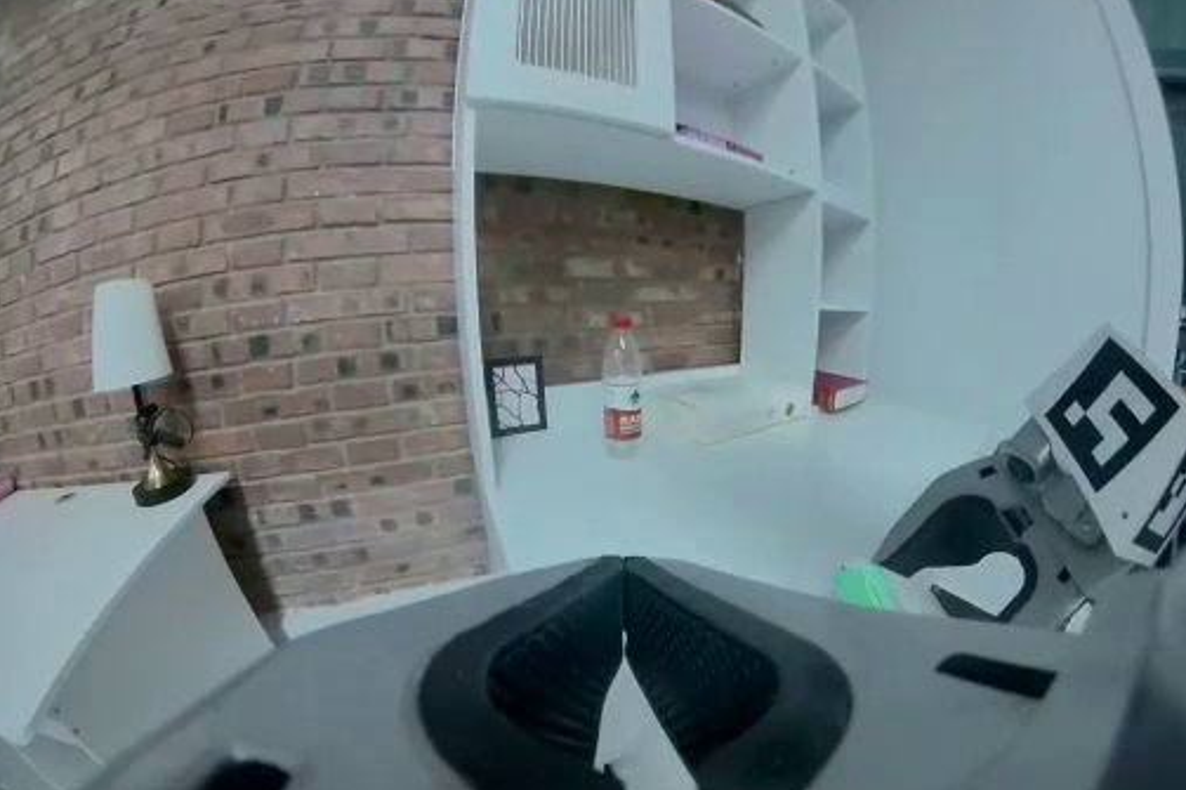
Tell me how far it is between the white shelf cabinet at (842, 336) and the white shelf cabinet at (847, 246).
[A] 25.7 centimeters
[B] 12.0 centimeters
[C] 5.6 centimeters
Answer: [A] 25.7 centimeters
